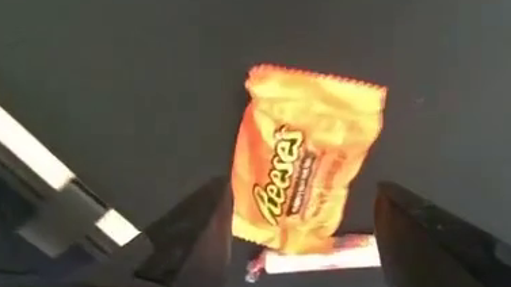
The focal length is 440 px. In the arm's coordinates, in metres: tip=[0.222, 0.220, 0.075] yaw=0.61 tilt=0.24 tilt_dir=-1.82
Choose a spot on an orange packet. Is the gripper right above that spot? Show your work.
Orange packet: at (305, 175)
Spot straight below the gripper: (327, 83)
Offset right in the image: about -0.005 m
Offset up in the image: about -0.035 m
Image right, in the arm's axes = (cos(yaw), sin(yaw)) = (cos(0.61), sin(0.61)) = (0.820, 0.573)
Image up, in the arm's axes = (-sin(yaw), cos(yaw)) = (-0.573, 0.820)
Move = offset right * image right + offset up * image up = -0.005 * (0.820, 0.573) + (-0.035) * (-0.573, 0.820) = (0.016, -0.032) m
Goal = tip + move = (0.222, 0.220) + (0.016, -0.032) = (0.238, 0.188) m
Length of the move = sqrt(0.016^2 + (-0.032)^2) = 0.036 m
Lined up (within 0.02 m)? 0.036 >= 0.02, so no
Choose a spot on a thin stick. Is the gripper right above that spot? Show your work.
Thin stick: at (308, 260)
Spot straight below the gripper: (327, 83)
Offset right in the image: about -0.002 m
Offset up in the image: about -0.084 m
Image right, in the arm's axes = (cos(yaw), sin(yaw)) = (cos(0.61), sin(0.61)) = (0.820, 0.573)
Image up, in the arm's axes = (-sin(yaw), cos(yaw)) = (-0.573, 0.820)
Move = offset right * image right + offset up * image up = -0.002 * (0.820, 0.573) + (-0.084) * (-0.573, 0.820) = (0.046, -0.070) m
Goal = tip + move = (0.222, 0.220) + (0.046, -0.070) = (0.268, 0.150) m
Length of the move = sqrt(0.046^2 + (-0.070)^2) = 0.084 m
Lined up (within 0.02 m)? 0.084 >= 0.02, so no
